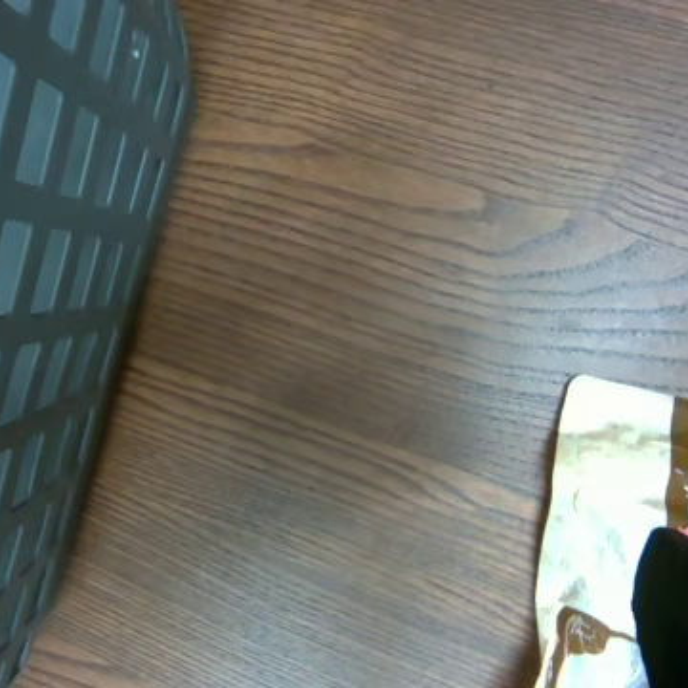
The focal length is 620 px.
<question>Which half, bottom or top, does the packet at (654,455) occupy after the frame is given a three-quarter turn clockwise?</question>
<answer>top</answer>
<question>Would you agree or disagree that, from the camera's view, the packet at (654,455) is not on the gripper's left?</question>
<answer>agree</answer>
